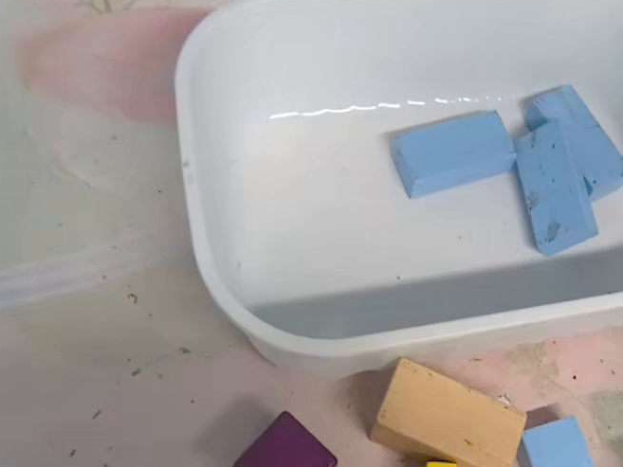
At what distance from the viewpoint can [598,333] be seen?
30.2 cm

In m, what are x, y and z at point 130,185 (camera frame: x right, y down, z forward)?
(-0.084, -0.019, 0.340)

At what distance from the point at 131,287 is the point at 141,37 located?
13.9 centimetres

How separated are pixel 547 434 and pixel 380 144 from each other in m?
0.17

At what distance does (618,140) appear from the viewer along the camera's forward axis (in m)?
0.35

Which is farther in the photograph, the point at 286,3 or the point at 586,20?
the point at 586,20

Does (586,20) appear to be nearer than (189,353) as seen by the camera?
No

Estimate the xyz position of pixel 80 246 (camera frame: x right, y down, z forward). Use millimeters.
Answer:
(-103, 8, 324)

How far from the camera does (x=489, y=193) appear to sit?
0.34 m

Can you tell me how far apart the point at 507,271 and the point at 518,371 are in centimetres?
5.0

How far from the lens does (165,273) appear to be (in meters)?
0.32

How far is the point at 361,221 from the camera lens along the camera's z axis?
1.081 ft

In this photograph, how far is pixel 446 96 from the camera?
363 millimetres

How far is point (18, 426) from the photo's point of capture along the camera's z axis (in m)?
0.28

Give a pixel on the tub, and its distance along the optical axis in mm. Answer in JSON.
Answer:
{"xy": [192, 175], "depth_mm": 264}

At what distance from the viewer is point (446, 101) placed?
36.3 centimetres

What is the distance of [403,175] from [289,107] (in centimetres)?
6.9

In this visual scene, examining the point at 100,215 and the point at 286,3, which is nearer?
the point at 286,3
